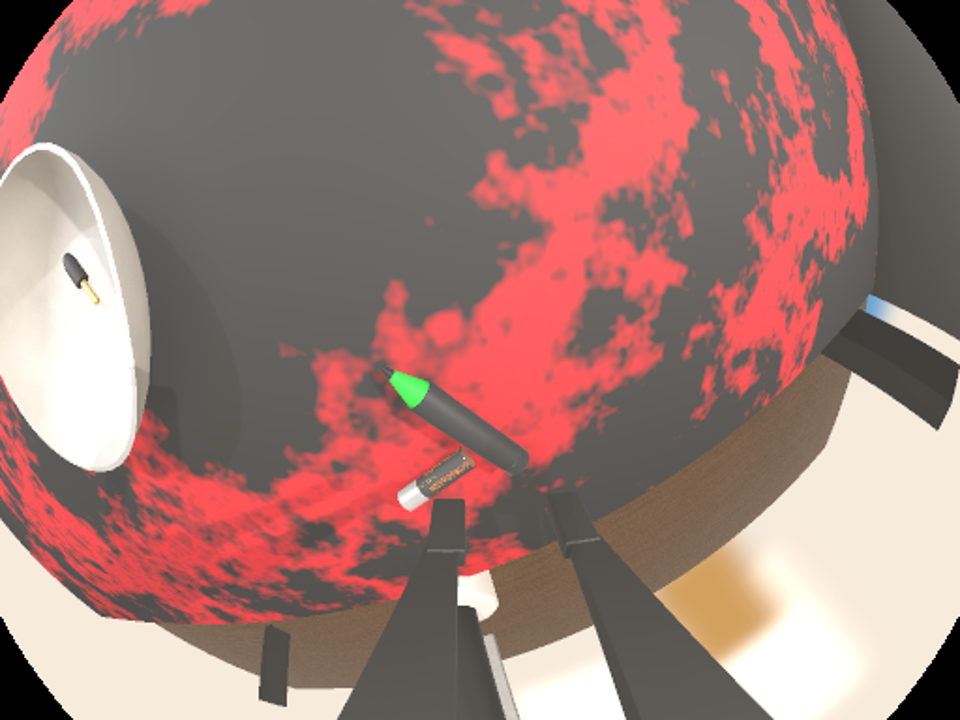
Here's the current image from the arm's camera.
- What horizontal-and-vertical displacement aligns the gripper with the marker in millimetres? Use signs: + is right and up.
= [-18, +9]
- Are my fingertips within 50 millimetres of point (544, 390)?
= No
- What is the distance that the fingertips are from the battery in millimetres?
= 80
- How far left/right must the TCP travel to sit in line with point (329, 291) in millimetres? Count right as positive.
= -75
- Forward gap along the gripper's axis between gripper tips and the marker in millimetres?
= 55
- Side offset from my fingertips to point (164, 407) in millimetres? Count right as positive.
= -196
